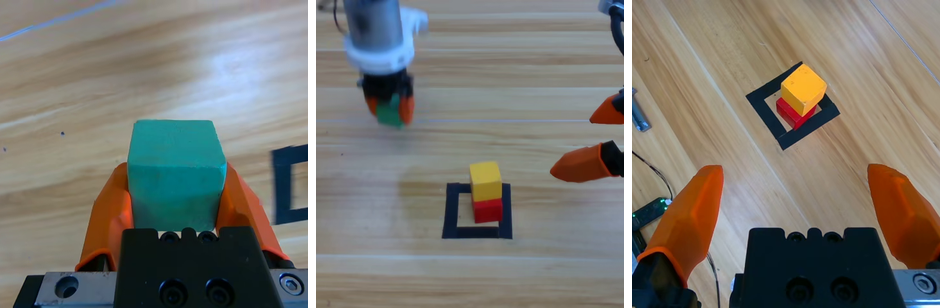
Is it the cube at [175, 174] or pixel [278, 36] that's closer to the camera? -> The cube at [175, 174]
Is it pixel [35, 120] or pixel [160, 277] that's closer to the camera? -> Pixel [160, 277]
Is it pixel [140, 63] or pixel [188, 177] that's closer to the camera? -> Pixel [188, 177]
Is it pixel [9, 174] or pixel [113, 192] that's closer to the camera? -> Pixel [113, 192]
